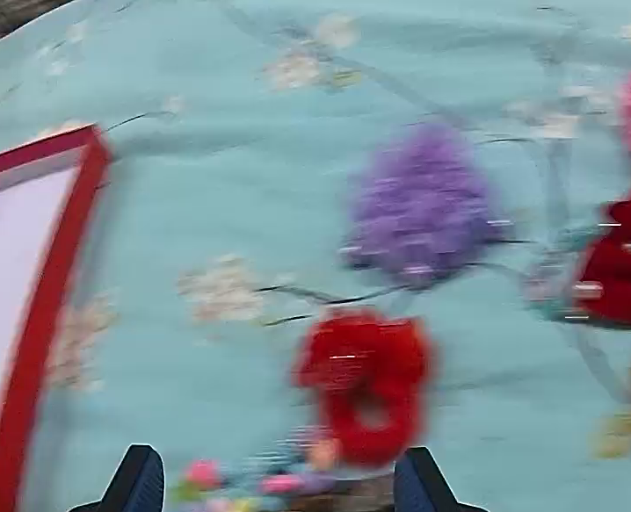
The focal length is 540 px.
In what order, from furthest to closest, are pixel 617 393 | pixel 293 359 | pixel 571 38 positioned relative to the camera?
pixel 571 38 > pixel 293 359 > pixel 617 393

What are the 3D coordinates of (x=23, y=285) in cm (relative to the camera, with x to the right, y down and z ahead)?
(-17.5, 1.5, 29.3)

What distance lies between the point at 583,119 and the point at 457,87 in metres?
0.08

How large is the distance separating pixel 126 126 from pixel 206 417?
23.7 cm

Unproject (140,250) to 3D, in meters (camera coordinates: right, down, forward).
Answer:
(-0.097, -0.004, 0.291)

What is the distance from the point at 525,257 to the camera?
22.9 cm

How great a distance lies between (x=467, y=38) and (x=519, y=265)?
6.99 inches

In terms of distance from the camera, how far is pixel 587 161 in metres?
0.25

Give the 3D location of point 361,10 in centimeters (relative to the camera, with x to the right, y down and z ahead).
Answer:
(3.6, -17.9, 36.5)

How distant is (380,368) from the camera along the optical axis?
0.20 meters

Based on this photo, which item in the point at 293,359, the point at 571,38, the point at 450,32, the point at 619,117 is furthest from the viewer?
the point at 450,32

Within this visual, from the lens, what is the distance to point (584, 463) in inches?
6.31

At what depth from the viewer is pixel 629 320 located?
186 millimetres

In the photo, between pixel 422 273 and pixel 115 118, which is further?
pixel 115 118

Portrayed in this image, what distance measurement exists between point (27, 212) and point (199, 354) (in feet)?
0.63

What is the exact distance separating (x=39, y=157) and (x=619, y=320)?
1.220ft

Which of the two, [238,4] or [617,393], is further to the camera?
[238,4]

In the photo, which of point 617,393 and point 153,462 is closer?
point 153,462

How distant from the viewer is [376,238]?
9.68 inches

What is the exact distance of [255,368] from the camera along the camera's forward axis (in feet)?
0.77

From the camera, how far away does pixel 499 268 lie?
23.1cm

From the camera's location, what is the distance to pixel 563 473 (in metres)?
0.16

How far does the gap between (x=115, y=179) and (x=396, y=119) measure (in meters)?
0.18
